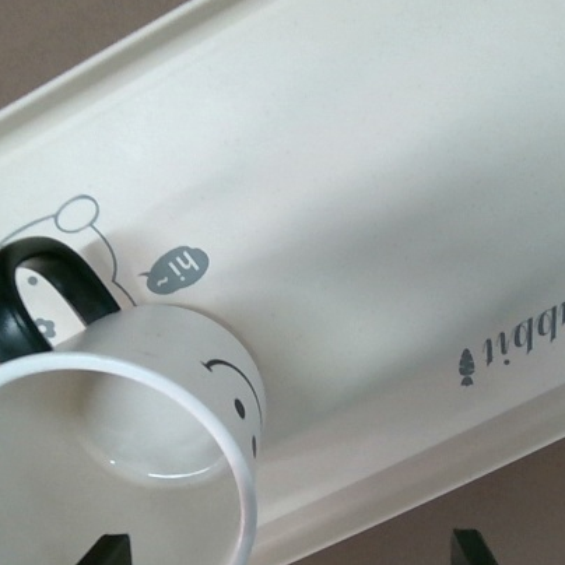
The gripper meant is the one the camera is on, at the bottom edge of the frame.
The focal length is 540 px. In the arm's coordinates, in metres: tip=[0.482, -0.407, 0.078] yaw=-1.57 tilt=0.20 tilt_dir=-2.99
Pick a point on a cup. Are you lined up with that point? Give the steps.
Cup: pixel (123, 430)
Going straight down, the gripper lands at: (299, 424)
Gap right in the picture ~ -0.077 m
Gap up in the picture ~ 0.003 m
Picture right, in the arm's axes = (cos(yaw), sin(yaw)) = (cos(-1.57), sin(-1.57)) = (0.001, -1.000)
Picture up, in the arm's axes = (-sin(yaw), cos(yaw)) = (1.000, 0.001)
Move = gap right * picture right + gap up * picture up = -0.077 * (0.001, -1.000) + 0.003 * (1.000, 0.001) = (0.003, 0.077) m
New position = tip + move = (0.482, -0.407) + (0.003, 0.077) = (0.485, -0.330) m
Distance to move = sqrt(0.003**2 + 0.077**2) = 0.077 m
Lined up (within 0.02 m)? 0.077 >= 0.02, so no
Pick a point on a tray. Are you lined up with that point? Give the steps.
Tray: pixel (434, 203)
Going straight down, the gripper lands at: (299, 424)
Gap right in the picture ~ 0.058 m
Gap up in the picture ~ 0.095 m
Picture right, in the arm's axes = (cos(yaw), sin(yaw)) = (cos(-1.57), sin(-1.57)) = (0.001, -1.000)
Picture up, in the arm's axes = (-sin(yaw), cos(yaw)) = (1.000, 0.001)
Move = gap right * picture right + gap up * picture up = 0.058 * (0.001, -1.000) + 0.095 * (1.000, 0.001) = (0.095, -0.058) m
New position = tip + move = (0.482, -0.407) + (0.095, -0.058) = (0.577, -0.465) m
Distance to move = sqrt(0.095**2 + (-0.058)**2) = 0.111 m
Lined up (within 0.02 m)? 0.111 >= 0.02, so no
